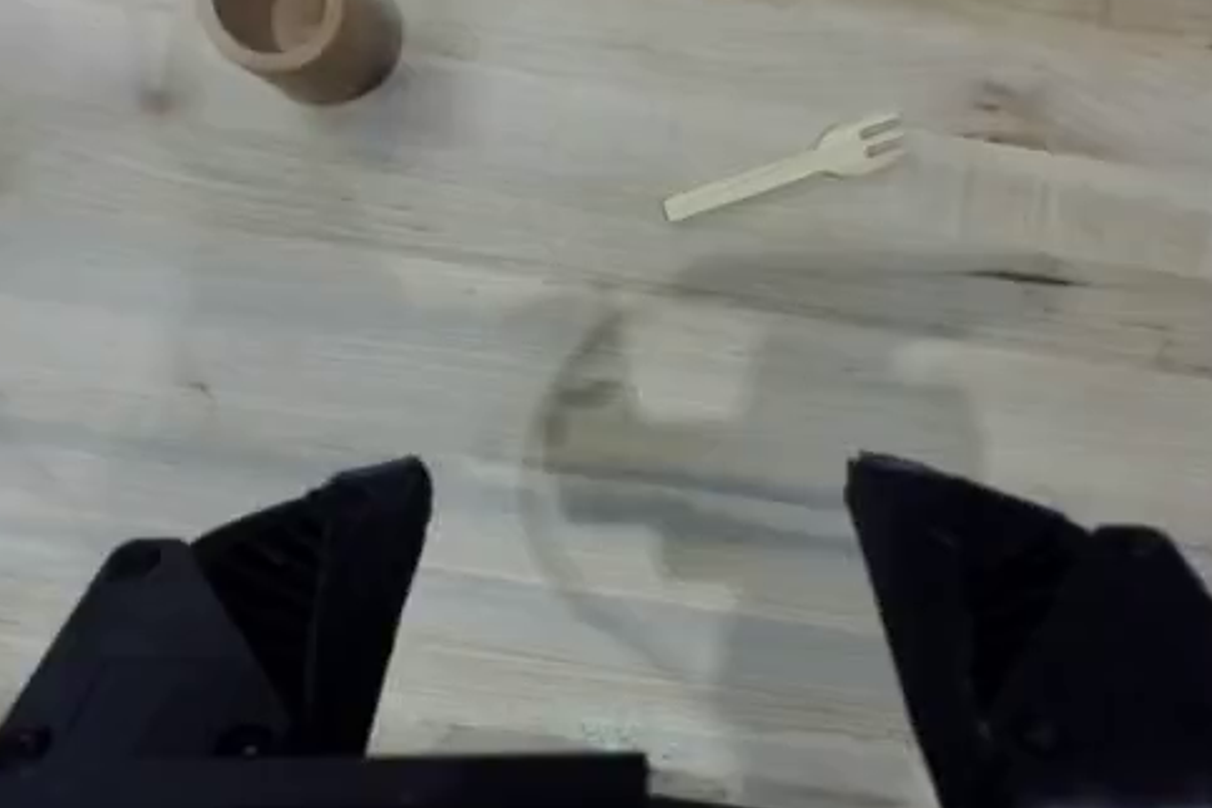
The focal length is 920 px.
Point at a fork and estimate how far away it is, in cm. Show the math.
Position in the image: (786, 171)
Opposite edges: (664, 213), (904, 133)
Size in the image = √((904 − 664)² + (213 − 133)²) = 253 px
Real size ≈ 11.4 cm
Depth = focal length × real size / size in the image = 920 × 11.4 / 253 = 41.5 cm
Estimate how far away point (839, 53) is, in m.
0.41
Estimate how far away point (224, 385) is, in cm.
43.1
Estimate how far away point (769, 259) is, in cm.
42.2
